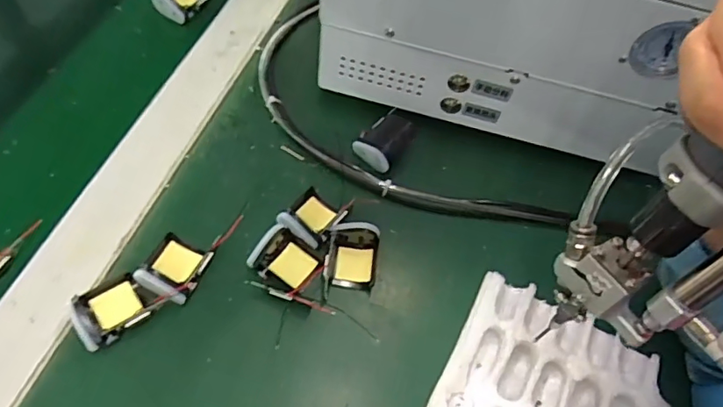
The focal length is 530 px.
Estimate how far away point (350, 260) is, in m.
0.358
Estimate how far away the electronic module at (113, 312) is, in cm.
33.1
